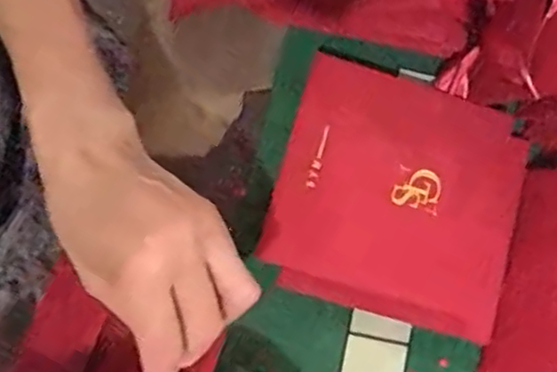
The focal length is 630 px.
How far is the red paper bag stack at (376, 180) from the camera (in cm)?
41.4
